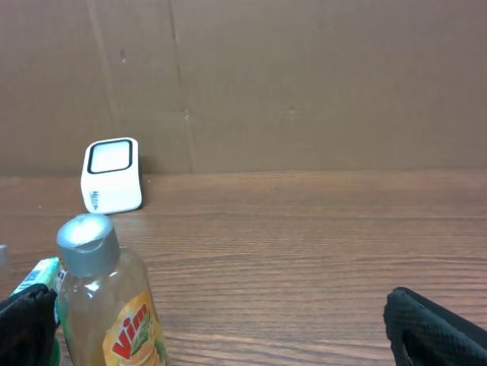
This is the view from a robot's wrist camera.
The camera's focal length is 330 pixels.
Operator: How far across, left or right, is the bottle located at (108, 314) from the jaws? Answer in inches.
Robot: Left: 2.8 inches.
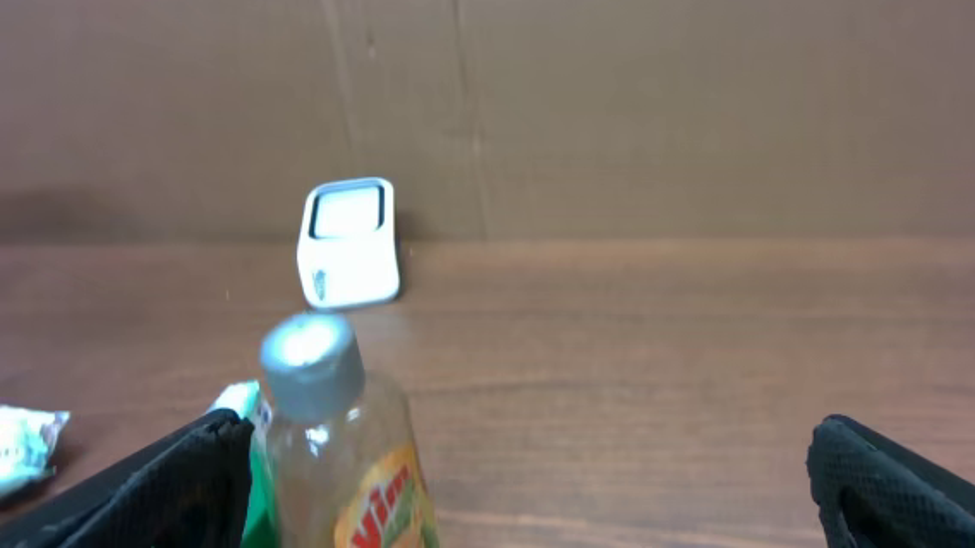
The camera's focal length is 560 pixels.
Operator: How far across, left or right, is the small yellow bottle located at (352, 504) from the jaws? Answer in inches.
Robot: Left: 2.7 inches.
